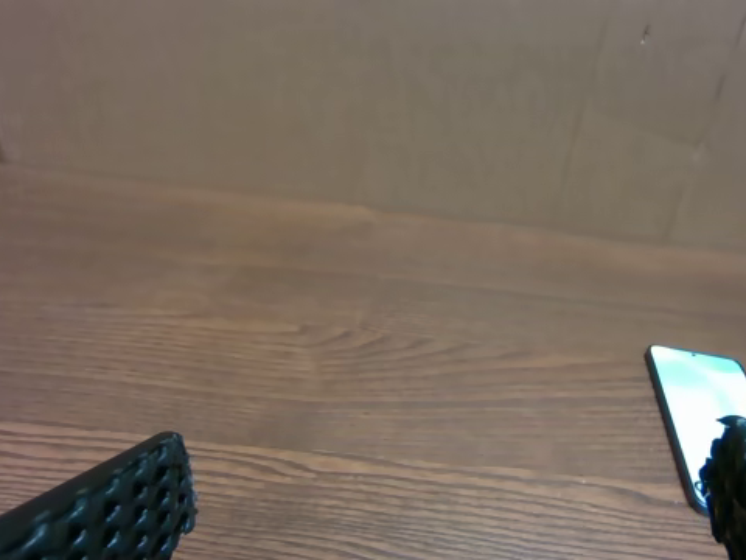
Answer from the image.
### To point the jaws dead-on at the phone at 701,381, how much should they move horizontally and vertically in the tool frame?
0.205 m to the right, 0.167 m down.

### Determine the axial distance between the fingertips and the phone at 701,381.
0.242 m.

